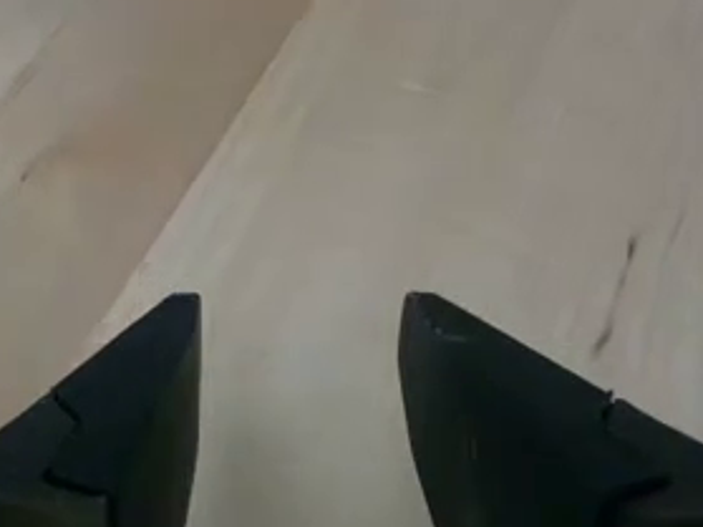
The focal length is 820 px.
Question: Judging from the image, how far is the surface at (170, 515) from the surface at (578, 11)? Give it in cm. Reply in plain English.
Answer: The segment joining the surface at (170, 515) and the surface at (578, 11) has a length of 12.8 cm.

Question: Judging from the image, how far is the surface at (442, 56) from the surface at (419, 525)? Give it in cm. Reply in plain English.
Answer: The segment joining the surface at (442, 56) and the surface at (419, 525) has a length of 8.7 cm.

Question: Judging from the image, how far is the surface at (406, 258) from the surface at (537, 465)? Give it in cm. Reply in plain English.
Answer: The segment joining the surface at (406, 258) and the surface at (537, 465) has a length of 7.4 cm.

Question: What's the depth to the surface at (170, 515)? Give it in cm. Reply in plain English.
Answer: From the lens, the surface at (170, 515) is about 8.5 cm away.

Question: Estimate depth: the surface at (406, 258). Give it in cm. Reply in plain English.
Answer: The surface at (406, 258) sits 14.3 cm from the camera.

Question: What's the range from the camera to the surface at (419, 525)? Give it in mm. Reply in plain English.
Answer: The distance from the camera to the surface at (419, 525) is 124 mm.

